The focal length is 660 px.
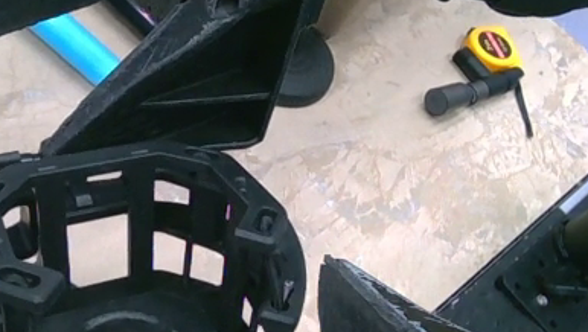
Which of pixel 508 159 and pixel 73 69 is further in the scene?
pixel 508 159

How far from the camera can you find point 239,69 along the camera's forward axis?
8.53 inches

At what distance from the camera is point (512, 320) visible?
1.958 feet

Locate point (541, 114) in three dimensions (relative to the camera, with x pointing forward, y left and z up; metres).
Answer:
(0.764, -0.260, 0.055)

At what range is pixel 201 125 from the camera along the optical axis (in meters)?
0.223

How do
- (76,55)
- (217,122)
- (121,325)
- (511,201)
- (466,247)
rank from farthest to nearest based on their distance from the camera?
(511,201), (466,247), (76,55), (217,122), (121,325)

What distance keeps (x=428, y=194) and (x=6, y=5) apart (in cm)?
48.0

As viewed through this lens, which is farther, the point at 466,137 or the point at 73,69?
the point at 466,137

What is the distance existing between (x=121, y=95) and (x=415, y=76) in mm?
565

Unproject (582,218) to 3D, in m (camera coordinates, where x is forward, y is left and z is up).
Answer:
(0.629, -0.247, -0.046)

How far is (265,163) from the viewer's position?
23.42 inches

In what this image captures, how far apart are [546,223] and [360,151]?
191 mm

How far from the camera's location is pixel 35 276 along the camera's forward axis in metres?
0.139

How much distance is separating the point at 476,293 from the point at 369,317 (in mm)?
515

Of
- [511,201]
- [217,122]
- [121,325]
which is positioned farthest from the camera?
[511,201]

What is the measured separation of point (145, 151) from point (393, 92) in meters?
0.534

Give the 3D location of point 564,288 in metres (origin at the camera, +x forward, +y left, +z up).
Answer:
(0.615, -0.227, -0.105)

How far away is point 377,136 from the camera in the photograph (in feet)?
2.166

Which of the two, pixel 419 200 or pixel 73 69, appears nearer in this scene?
pixel 73 69

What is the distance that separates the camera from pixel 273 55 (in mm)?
215

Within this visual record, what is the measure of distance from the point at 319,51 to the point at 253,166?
6.06 inches

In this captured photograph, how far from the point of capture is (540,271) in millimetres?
625

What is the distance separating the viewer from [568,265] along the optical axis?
63.3cm
